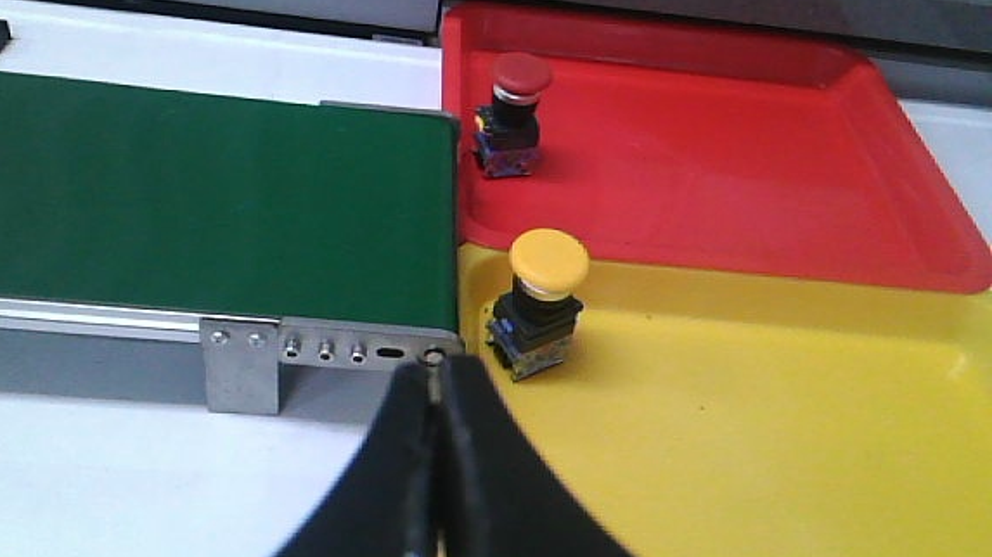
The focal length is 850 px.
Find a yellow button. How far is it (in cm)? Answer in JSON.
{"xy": [547, 256], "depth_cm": 39.8}
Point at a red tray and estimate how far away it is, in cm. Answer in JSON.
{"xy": [705, 146], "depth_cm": 59.3}
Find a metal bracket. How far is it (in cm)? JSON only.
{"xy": [248, 352], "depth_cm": 37.2}
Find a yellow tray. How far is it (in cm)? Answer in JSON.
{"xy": [778, 438], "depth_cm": 42.6}
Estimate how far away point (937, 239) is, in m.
0.521
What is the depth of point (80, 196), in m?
0.401
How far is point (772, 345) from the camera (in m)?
0.469
